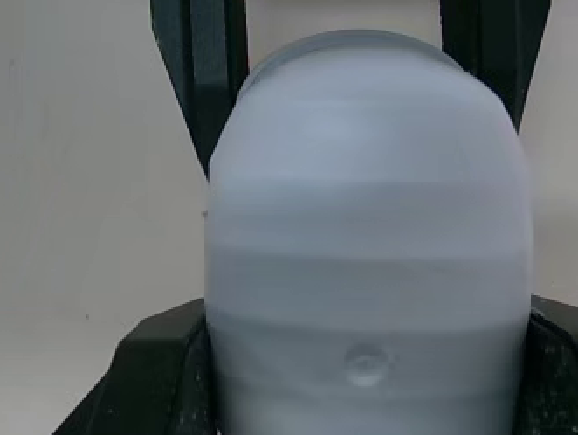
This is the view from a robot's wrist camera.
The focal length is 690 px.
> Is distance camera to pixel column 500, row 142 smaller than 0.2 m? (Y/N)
Y
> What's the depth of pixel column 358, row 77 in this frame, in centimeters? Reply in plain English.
The distance between the lens and pixel column 358, row 77 is 8.2 cm.
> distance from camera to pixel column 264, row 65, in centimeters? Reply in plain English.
The camera is separated from pixel column 264, row 65 by 9.5 cm.
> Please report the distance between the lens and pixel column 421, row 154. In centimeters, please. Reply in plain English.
Pixel column 421, row 154 sits 7.8 cm from the camera.
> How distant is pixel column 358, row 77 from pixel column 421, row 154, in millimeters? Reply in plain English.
The vector from pixel column 421, row 154 to pixel column 358, row 77 has a length of 12 mm.
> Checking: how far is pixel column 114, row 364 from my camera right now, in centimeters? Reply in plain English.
Pixel column 114, row 364 is at a depth of 7.2 cm.
